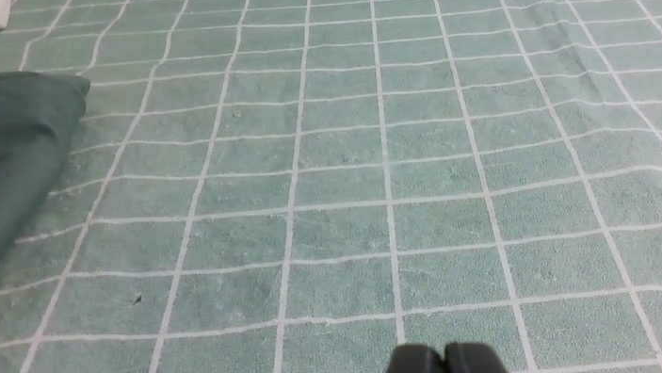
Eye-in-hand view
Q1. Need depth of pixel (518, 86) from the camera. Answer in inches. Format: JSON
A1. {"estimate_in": 19.8}

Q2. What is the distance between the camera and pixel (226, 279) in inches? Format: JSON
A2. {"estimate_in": 15.0}

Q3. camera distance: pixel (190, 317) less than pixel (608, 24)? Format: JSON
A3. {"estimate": true}

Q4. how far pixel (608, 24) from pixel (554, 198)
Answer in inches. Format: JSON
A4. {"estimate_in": 8.4}

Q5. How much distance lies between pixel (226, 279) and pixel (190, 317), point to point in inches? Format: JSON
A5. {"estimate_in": 1.1}

